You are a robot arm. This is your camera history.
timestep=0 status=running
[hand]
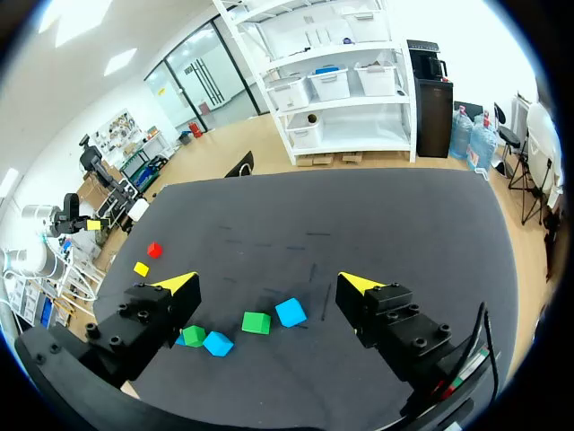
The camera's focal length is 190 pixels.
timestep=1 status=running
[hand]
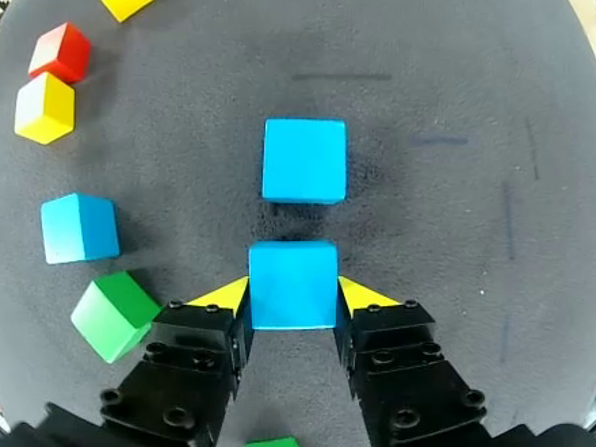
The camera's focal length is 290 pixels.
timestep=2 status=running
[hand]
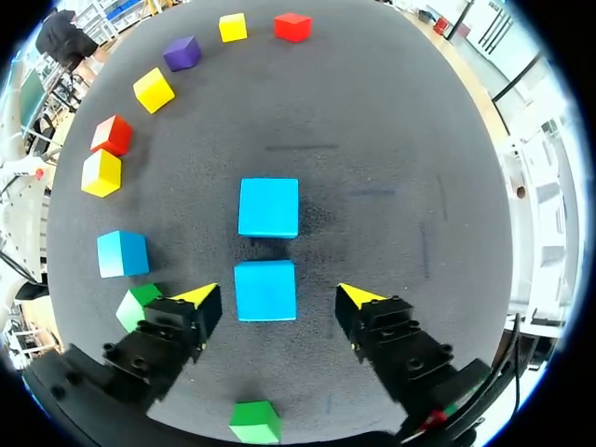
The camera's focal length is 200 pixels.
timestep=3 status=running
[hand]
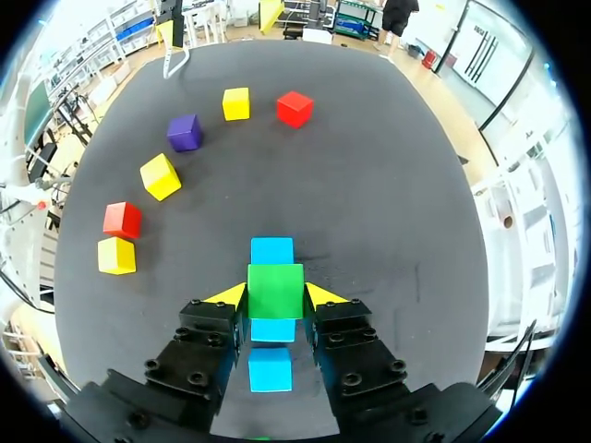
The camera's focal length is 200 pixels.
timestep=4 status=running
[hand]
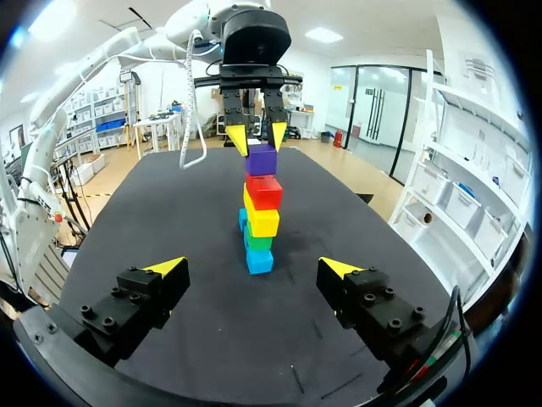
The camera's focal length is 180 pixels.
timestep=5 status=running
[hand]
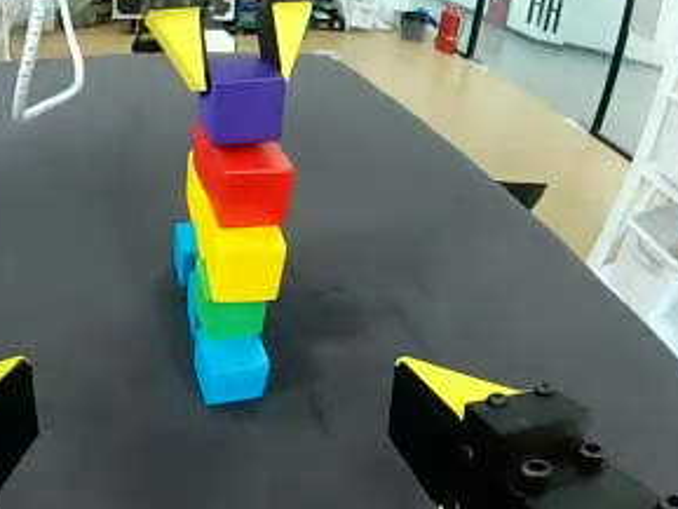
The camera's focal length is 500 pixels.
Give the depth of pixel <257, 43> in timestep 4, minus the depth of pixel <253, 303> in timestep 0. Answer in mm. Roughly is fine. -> -152mm
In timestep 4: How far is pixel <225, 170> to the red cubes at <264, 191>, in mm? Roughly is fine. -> 349mm
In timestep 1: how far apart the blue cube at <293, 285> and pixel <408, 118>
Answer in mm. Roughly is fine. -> 100mm
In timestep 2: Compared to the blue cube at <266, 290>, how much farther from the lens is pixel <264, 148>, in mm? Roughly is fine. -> 44mm
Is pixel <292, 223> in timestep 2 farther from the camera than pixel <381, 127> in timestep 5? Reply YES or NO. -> NO
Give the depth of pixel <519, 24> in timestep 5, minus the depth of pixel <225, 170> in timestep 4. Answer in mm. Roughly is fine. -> 3285mm
